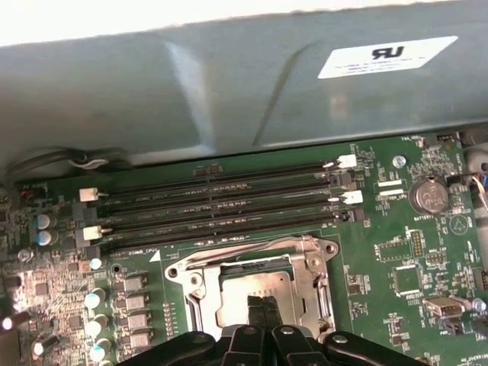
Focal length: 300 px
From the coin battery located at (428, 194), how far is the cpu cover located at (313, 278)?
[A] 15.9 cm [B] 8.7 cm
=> [B]
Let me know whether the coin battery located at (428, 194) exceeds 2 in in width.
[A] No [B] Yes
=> [A]
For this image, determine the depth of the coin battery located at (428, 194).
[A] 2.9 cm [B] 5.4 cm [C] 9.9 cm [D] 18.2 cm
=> [D]
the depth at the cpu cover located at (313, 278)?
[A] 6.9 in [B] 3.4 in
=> [A]
